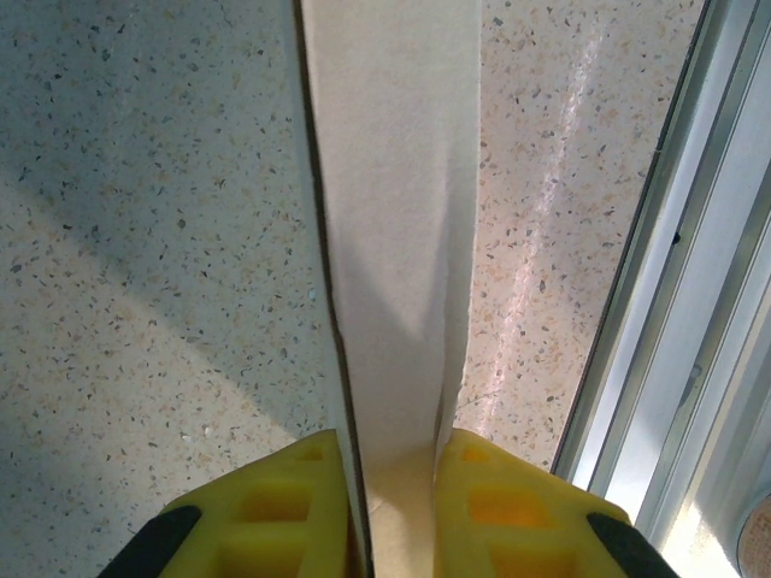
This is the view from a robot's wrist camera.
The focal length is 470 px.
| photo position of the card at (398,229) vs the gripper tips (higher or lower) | higher |
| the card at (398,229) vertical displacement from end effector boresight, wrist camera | 5.0 cm up |
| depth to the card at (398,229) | 6.7 cm |
